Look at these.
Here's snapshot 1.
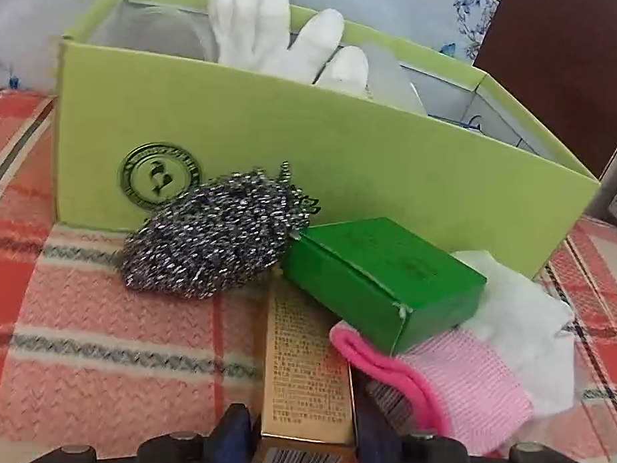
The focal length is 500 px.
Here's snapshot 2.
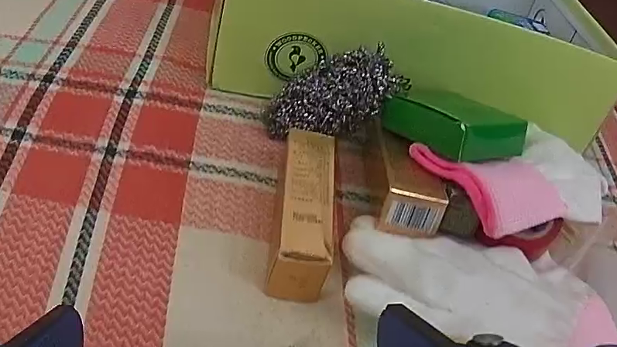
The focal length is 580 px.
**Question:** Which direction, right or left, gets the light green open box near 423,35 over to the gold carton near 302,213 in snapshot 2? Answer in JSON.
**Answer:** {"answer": "left"}

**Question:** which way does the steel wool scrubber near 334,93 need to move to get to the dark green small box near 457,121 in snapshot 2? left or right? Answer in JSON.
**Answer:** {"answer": "right"}

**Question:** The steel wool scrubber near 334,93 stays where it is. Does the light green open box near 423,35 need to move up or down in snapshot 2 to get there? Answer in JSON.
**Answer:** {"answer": "down"}

